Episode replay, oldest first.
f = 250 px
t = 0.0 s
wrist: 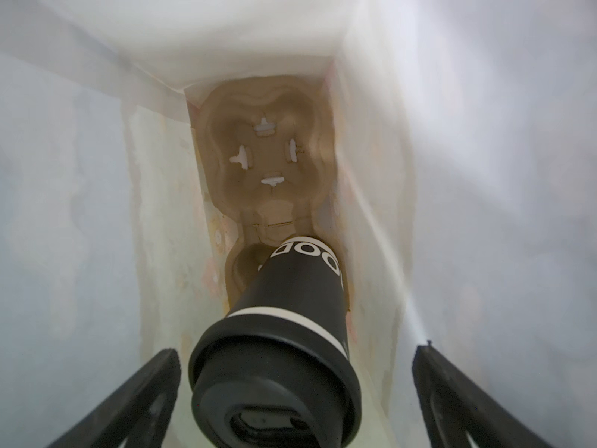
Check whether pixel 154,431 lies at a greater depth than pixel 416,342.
nope
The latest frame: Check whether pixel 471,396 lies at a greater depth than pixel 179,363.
nope
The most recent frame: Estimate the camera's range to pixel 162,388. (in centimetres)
about 8.5 centimeters
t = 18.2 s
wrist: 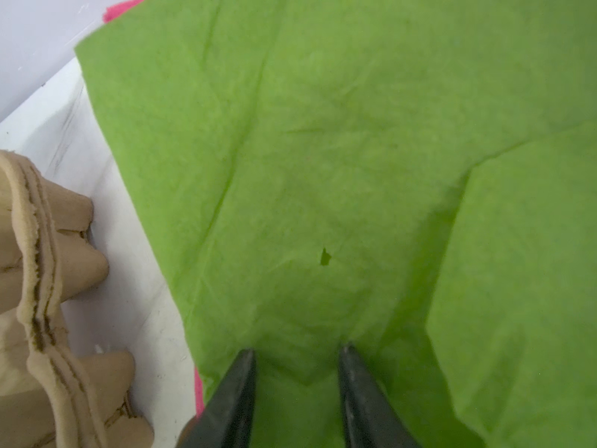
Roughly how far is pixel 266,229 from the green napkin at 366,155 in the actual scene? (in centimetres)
about 4.0 centimeters
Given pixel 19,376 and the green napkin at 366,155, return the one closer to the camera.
the green napkin at 366,155
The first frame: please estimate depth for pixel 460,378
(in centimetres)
about 7.6 centimeters
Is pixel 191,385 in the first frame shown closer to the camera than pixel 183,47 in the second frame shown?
nope
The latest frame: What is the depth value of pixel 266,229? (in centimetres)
about 8.7 centimeters
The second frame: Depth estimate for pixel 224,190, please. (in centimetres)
about 8.9 centimeters
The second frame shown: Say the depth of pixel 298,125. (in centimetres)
about 8.3 centimeters
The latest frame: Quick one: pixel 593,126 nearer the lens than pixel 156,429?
yep
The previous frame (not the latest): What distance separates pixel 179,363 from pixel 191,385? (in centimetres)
about 3.0 centimeters
